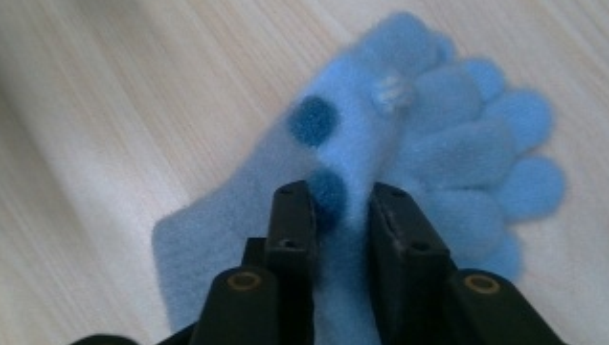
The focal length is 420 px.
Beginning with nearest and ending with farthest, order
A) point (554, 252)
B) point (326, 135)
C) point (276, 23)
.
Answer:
point (326, 135)
point (554, 252)
point (276, 23)

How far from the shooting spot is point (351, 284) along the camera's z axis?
0.284 feet

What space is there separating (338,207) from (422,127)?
3.4 cm

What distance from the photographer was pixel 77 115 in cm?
16.1

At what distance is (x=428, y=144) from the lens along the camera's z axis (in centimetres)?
10.4

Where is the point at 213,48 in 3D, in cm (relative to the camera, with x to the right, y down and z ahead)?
(-3.5, -4.7, 16.0)

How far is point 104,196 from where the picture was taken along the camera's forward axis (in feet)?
0.508

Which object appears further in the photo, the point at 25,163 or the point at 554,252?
the point at 25,163

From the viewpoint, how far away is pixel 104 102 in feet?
0.528

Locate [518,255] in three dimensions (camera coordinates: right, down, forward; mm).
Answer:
(70, 27, 137)

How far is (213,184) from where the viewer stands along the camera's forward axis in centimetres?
15.2

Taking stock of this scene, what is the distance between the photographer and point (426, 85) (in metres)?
0.107

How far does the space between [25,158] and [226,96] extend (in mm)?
83

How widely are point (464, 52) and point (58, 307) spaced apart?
0.174 m

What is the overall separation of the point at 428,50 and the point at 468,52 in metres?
0.044

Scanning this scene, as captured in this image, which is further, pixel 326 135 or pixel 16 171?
pixel 16 171

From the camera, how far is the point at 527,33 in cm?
15.0

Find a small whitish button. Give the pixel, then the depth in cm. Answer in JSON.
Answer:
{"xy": [391, 92], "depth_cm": 9.0}
